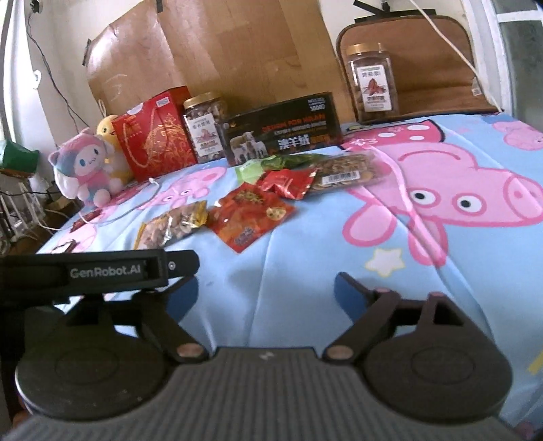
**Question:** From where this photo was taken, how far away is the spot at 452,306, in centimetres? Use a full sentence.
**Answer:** From the viewpoint of this photo, the spot at 452,306 is 6.7 centimeters away.

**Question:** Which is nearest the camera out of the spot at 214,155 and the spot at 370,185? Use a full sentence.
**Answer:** Between the spot at 370,185 and the spot at 214,155, the nearer to the camera turns out to be the spot at 370,185.

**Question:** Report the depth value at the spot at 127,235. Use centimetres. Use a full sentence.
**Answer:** The distance from the camera to the spot at 127,235 is 30.4 centimeters.

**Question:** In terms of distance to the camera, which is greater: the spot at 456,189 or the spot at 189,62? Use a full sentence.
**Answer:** Between the spot at 456,189 and the spot at 189,62, the object deeper in the scene is the spot at 189,62.

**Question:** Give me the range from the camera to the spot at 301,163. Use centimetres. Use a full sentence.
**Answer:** The range from the camera to the spot at 301,163 is 30.7 centimeters.

